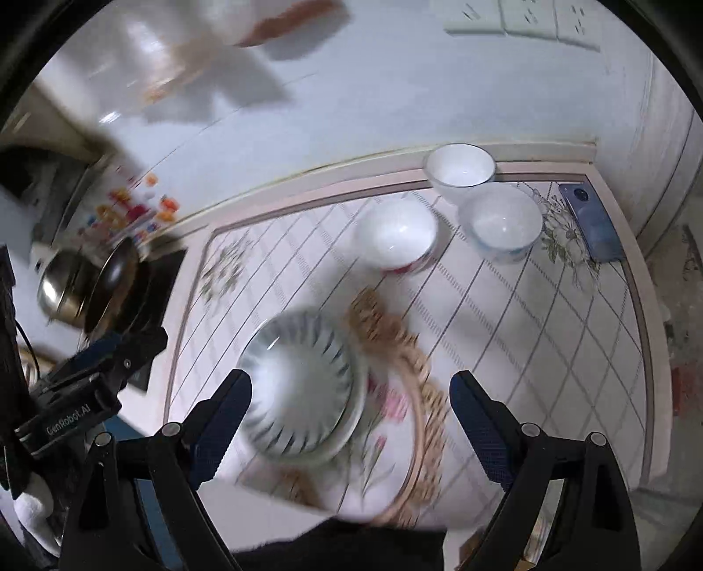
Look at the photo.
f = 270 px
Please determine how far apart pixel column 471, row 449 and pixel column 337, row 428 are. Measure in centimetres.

about 15.5 centimetres

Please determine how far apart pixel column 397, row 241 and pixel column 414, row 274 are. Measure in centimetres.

about 6.0 centimetres

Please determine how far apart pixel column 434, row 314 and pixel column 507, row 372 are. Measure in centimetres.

about 12.0 centimetres

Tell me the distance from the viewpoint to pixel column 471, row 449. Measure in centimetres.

about 24.9 centimetres

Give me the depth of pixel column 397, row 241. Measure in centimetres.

about 39.2 centimetres

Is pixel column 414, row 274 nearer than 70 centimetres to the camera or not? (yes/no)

yes

